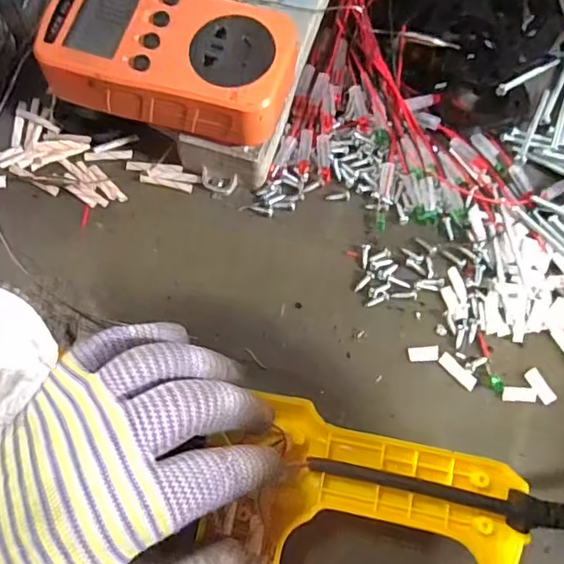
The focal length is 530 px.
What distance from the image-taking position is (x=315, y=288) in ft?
1.01

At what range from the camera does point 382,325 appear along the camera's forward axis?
304mm

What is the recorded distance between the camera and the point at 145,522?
0.547 feet

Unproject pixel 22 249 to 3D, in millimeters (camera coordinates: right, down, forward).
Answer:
(-154, -19, 299)

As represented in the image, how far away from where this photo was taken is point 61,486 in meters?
0.17

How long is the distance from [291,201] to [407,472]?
0.17m

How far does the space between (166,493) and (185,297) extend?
14.7cm

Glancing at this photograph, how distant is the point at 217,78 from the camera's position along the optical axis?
272 millimetres

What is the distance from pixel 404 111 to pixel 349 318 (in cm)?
12.6

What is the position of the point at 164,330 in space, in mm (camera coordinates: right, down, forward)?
(-52, 22, 226)

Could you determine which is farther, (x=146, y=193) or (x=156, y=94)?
(x=146, y=193)

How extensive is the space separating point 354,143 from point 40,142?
0.19 metres

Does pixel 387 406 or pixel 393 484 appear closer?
pixel 393 484

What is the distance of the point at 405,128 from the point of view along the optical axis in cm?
33.0

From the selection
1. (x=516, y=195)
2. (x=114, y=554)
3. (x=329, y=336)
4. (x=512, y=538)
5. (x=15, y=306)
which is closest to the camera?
(x=114, y=554)

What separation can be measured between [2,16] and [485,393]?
0.36m

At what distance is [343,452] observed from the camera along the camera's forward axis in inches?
9.97

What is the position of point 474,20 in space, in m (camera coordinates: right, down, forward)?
(0.115, -0.158, 0.361)

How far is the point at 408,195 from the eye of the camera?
0.33 meters

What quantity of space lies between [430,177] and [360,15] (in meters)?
0.10

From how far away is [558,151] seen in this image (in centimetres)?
34.4

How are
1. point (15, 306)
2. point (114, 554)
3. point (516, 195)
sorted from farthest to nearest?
1. point (516, 195)
2. point (15, 306)
3. point (114, 554)

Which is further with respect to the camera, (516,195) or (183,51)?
(516,195)
